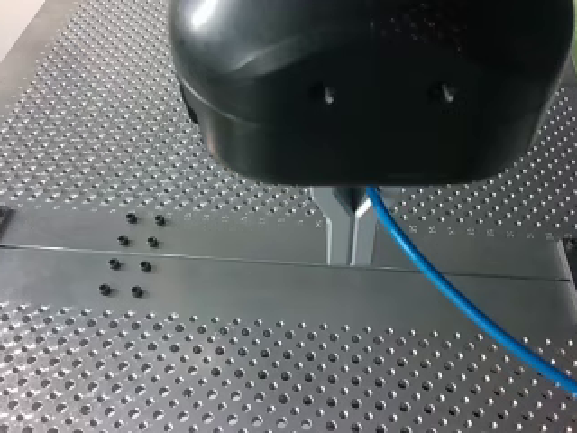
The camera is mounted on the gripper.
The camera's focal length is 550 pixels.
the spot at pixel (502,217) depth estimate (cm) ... 58.0
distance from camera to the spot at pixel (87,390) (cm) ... 46.0
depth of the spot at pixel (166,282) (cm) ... 53.0
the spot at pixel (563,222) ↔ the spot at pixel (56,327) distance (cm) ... 51.4
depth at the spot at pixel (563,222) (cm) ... 57.4
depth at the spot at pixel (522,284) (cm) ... 52.4
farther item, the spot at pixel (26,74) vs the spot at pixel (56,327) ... spot at pixel (26,74)
